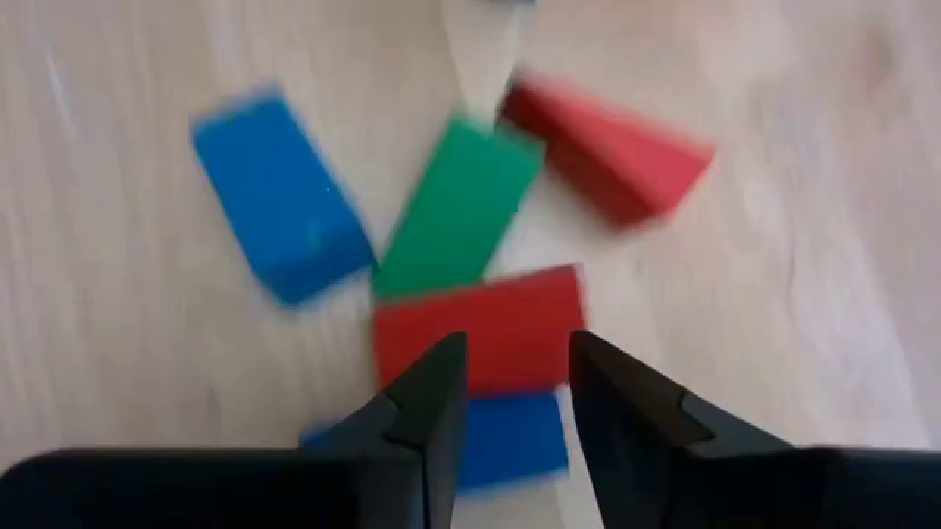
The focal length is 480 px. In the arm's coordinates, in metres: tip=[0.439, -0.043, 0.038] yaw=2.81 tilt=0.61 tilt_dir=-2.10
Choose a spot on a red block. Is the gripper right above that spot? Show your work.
Red block: at (478, 326)
Going straight down, the gripper lands at: (505, 351)
Error right in the image ≈ -0.006 m
Error up in the image ≈ 0.006 m
Image right, in the arm's axes = (cos(yaw), sin(yaw)) = (cos(2.81), sin(2.81)) = (-0.946, 0.326)
Image up, in the arm's axes = (-sin(yaw), cos(yaw)) = (-0.326, -0.946)
Move = error right × image right + error up × image up = -0.006 × (-0.946, 0.326) + 0.006 × (-0.326, -0.946) = (0.004, -0.008) m
Goal = tip + move = (0.439, -0.043) + (0.004, -0.008) = (0.443, -0.051) m
Distance to move = √(0.004² + (-0.008)²) = 0.009 m
Lined up (within 0.02 m)? 0.009 < 0.02, so yes
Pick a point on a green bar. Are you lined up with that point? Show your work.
Green bar: at (458, 207)
Going straight down, the gripper lands at: (505, 351)
Error right in the image ≈ -0.012 m
Error up in the image ≈ 0.041 m
Image right, in the arm's axes = (cos(yaw), sin(yaw)) = (cos(2.81), sin(2.81)) = (-0.946, 0.326)
Image up, in the arm's axes = (-sin(yaw), cos(yaw)) = (-0.326, -0.946)
Move = error right × image right + error up × image up = -0.012 × (-0.946, 0.326) + 0.041 × (-0.326, -0.946) = (-0.002, -0.043) m
Goal = tip + move = (0.439, -0.043) + (-0.002, -0.043) = (0.437, -0.086) m
Distance to move = √((-0.002)² + (-0.043)²) = 0.043 m
Lined up (within 0.02 m)? 0.043 ≥ 0.02, so no
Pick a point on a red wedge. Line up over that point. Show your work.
Red wedge: at (606, 146)
Going straight down, the gripper lands at: (505, 351)
Error right in the image ≈ 0.029 m
Error up in the image ≈ 0.057 m
Image right, in the arm's axes = (cos(yaw), sin(yaw)) = (cos(2.81), sin(2.81)) = (-0.946, 0.326)
Image up, in the arm's axes = (-sin(yaw), cos(yaw)) = (-0.326, -0.946)
Move = error right × image right + error up × image up = 0.029 × (-0.946, 0.326) + 0.057 × (-0.326, -0.946) = (-0.046, -0.044) m
Goal = tip + move = (0.439, -0.043) + (-0.046, -0.044) = (0.393, -0.087) m
Distance to move = √((-0.046)² + (-0.044)²) = 0.064 m
Lined up before the move (within 0.02 m)? 0.064 ≥ 0.02, so no
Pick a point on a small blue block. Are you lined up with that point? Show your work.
Small blue block: at (507, 434)
Going straight down, the gripper lands at: (505, 351)
Error right in the image ≈ 0.002 m
Error up in the image ≈ -0.021 m
Image right, in the arm's axes = (cos(yaw), sin(yaw)) = (cos(2.81), sin(2.81)) = (-0.946, 0.326)
Image up, in the arm's axes = (-sin(yaw), cos(yaw)) = (-0.326, -0.946)
Move = error right × image right + error up × image up = 0.002 × (-0.946, 0.326) + (-0.021) × (-0.326, -0.946) = (0.005, 0.021) m
Goal = tip + move = (0.439, -0.043) + (0.005, 0.021) = (0.444, -0.022) m
Distance to move = √(0.005² + 0.021²) = 0.022 m
Lined up (within 0.02 m)? 0.022 ≥ 0.02, so no
